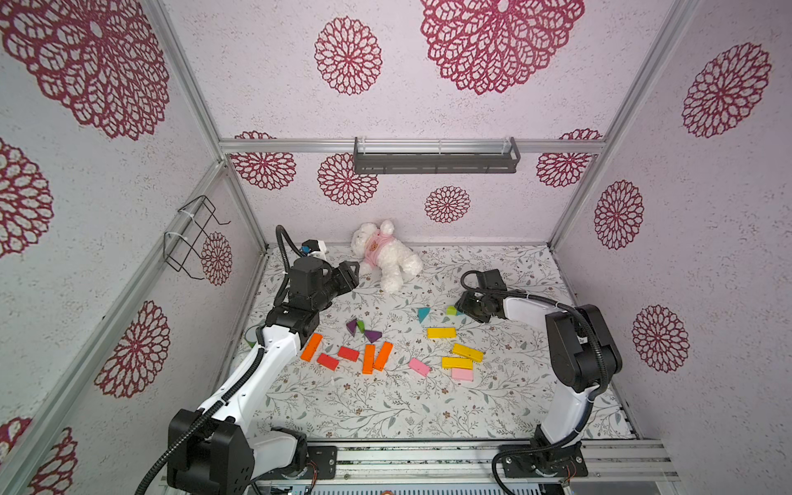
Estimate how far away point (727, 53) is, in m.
0.625
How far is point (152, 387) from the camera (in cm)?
71.2
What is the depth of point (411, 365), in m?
0.913
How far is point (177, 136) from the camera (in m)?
0.796
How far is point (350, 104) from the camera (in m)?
0.868
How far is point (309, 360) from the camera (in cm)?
92.9
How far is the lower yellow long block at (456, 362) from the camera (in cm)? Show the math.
Endpoints: (441, 361), (472, 364)
Physical span ~ 9.3 cm
Span in the image = sqrt((472 - 441)**2 + (364 - 361)**2) = 31 px
Focal length ~ 310 px
Depth = focal length * physical span / span in the image = 310 * 9.3 / 31 = 93.0 cm
